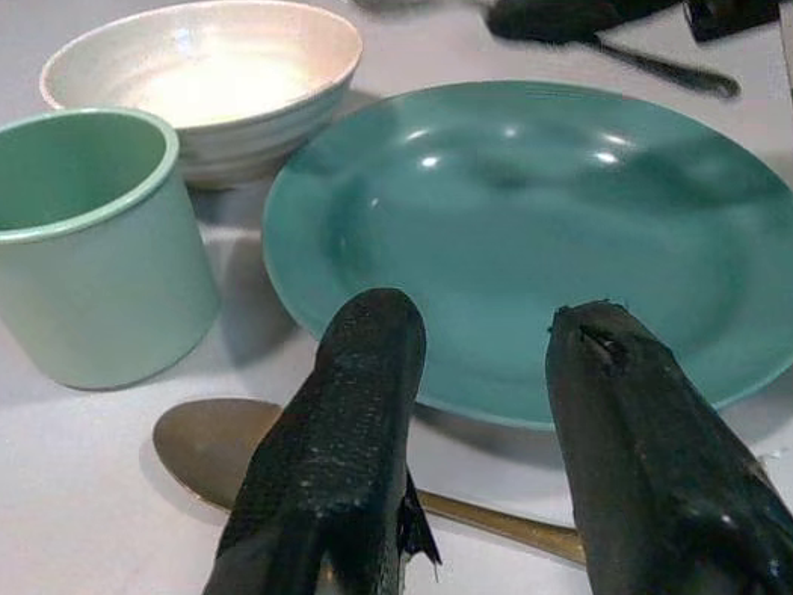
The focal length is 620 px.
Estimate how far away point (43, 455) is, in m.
0.22
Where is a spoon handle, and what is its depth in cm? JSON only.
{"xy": [555, 539], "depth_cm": 19.3}
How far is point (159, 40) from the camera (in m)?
0.37
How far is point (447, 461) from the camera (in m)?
0.21
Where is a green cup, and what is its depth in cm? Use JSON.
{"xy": [71, 227], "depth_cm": 18.8}
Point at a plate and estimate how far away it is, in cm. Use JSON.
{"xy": [508, 201], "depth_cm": 31.3}
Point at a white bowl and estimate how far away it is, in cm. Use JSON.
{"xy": [249, 76], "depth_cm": 37.7}
